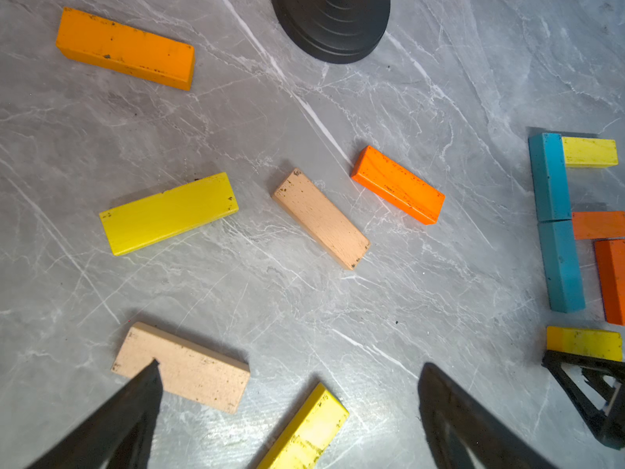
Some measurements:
- Which way to the veined grey marble from the tool tip, left or right?
A: left B: right
- A
- Which way to the yellow bar located at 163,215 from the tool tip, left or right?
A: right B: left
- B
- Which way to the plain tan block located at 202,376 from the tool tip, left or right?
A: right B: left
- B
- With 54 millimeters more along my pointing direction, would I still be short of the yellow bar located at 163,215?
A: No B: Yes
- B
- How far must the end effector move forward until its tips are level with the plain tan block located at 202,376?
A: 168 millimeters B: 282 millimeters C: 59 millimeters D: 100 millimeters
- C
